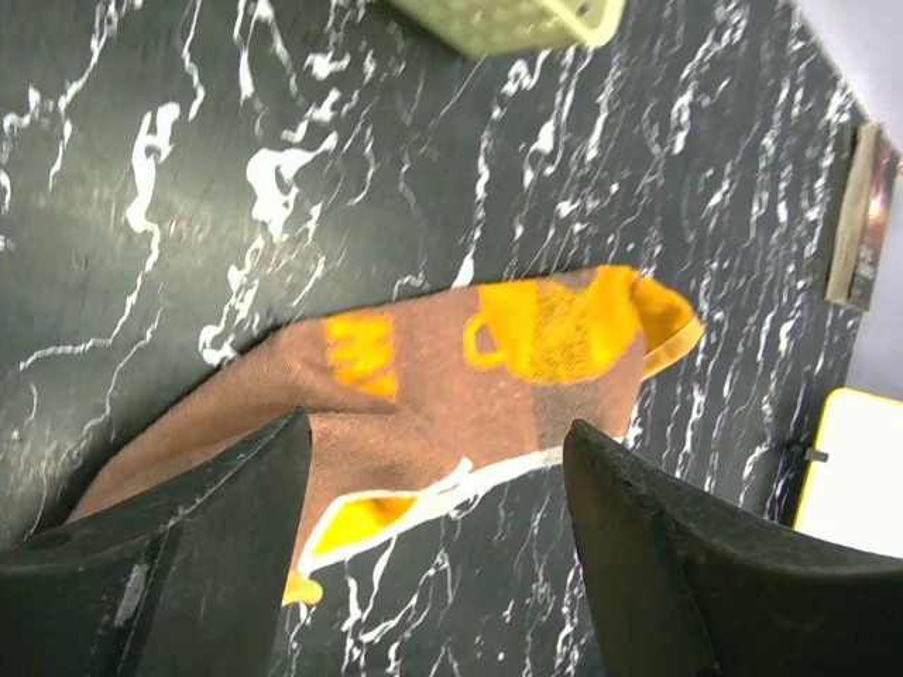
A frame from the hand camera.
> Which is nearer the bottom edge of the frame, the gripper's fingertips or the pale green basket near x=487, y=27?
the gripper's fingertips
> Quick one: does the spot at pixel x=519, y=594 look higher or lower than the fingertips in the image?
lower
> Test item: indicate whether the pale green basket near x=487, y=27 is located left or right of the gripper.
right
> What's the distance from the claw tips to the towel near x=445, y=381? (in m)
0.20 m
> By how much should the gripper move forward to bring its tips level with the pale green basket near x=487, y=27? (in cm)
23 cm
